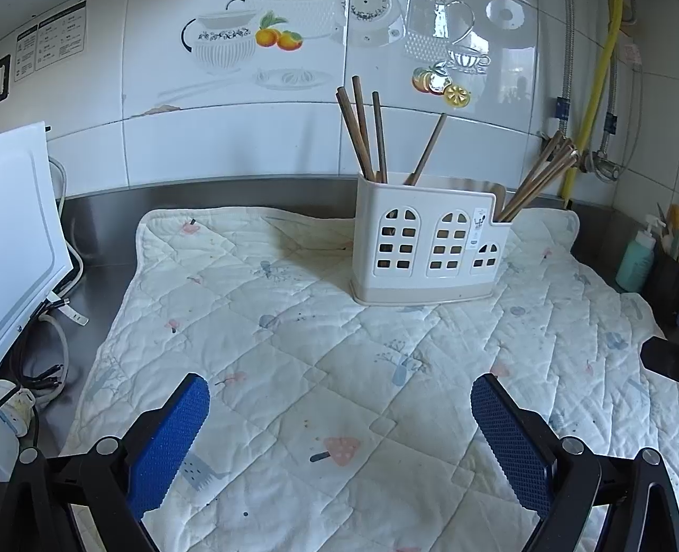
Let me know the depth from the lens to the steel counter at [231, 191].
43.4 centimetres
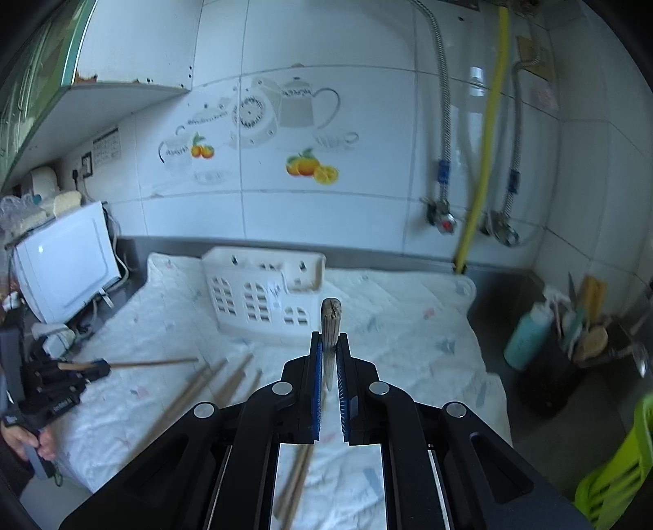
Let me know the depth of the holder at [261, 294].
36.8 centimetres
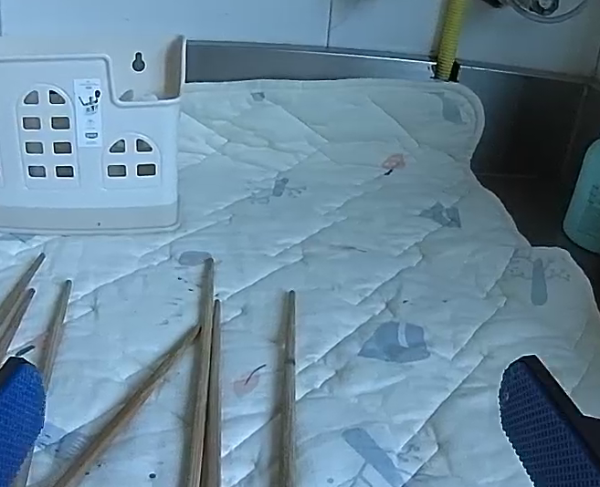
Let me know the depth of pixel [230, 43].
51.6 centimetres
